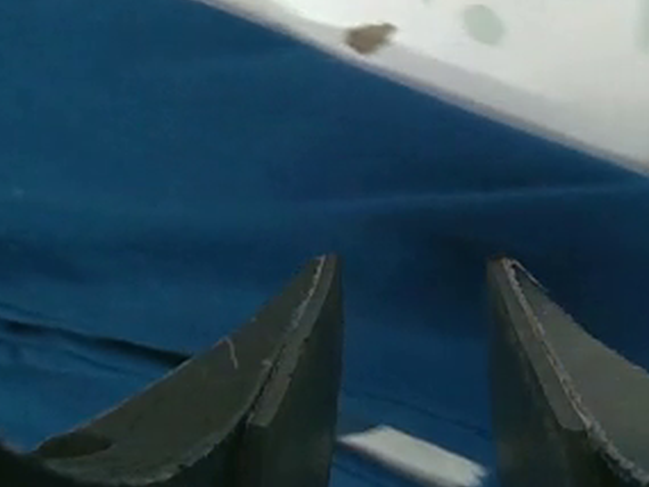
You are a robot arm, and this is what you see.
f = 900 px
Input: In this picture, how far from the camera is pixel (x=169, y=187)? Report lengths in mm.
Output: 187 millimeters
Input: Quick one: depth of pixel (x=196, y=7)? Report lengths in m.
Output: 0.185 meters
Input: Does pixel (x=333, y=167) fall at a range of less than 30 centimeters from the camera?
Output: yes
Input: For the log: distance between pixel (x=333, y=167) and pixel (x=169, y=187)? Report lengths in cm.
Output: 3.5 centimeters
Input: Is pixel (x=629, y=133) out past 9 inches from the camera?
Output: no
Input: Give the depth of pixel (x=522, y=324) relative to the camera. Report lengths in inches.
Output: 4.4 inches
